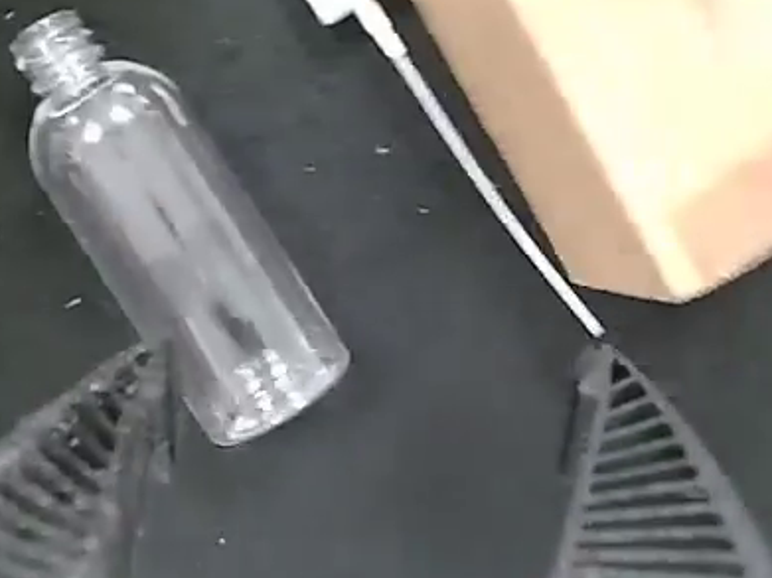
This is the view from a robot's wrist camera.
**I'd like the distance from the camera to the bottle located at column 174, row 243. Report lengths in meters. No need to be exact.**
Approx. 0.21 meters

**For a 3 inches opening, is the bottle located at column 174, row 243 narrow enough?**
Yes

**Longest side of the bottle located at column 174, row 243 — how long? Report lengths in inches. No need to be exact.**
Approx. 4 inches

